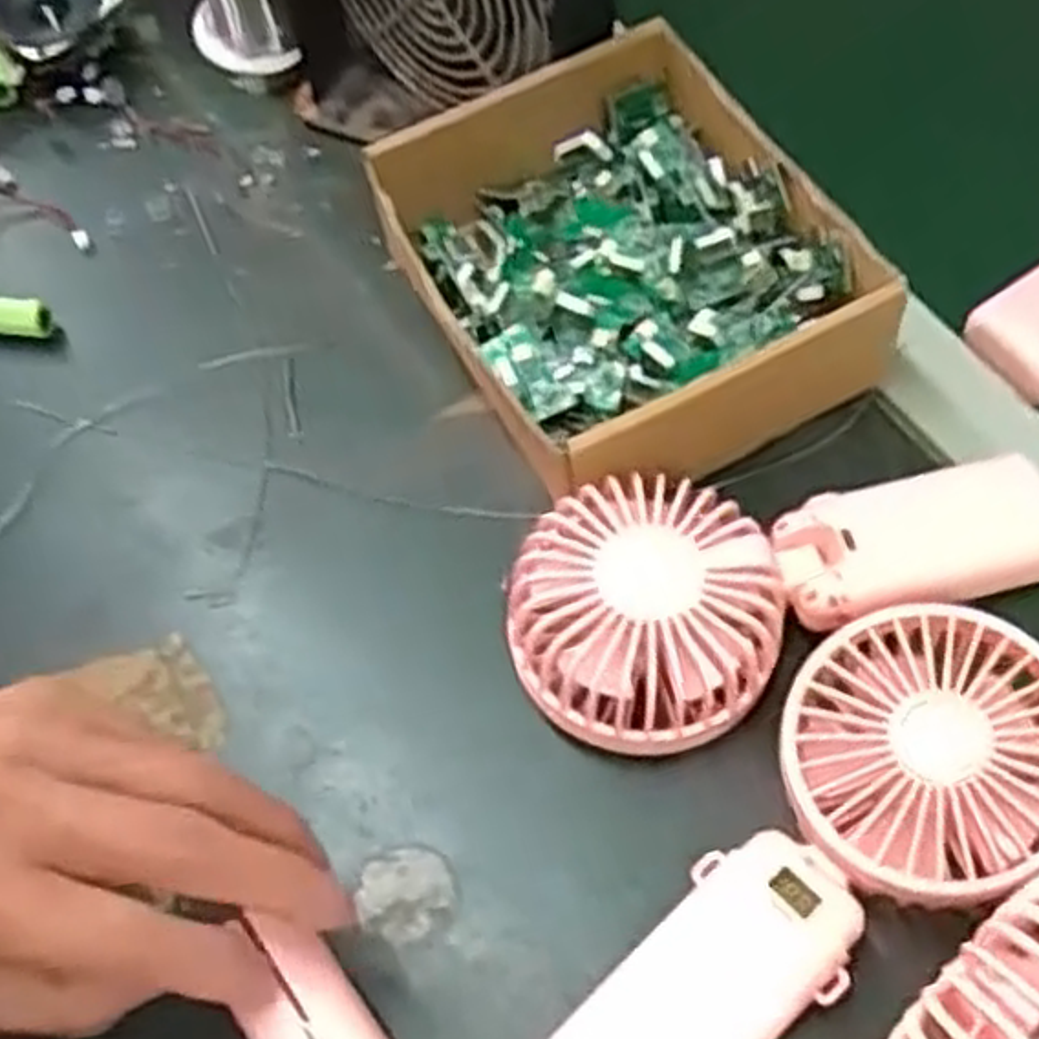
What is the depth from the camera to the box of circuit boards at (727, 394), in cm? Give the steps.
Opposite edges: (526, 76), (765, 446)
Actual size across the line of sight: about 16.7 cm
Size in the image = sqrt((765 - 526)^2 + (446 - 76)^2) = 440 px
Focal length: about 1260 px
Distance from the camera = focal length * actual size / size in the image = 1260 * 16.7 / 440 = 47.8 cm
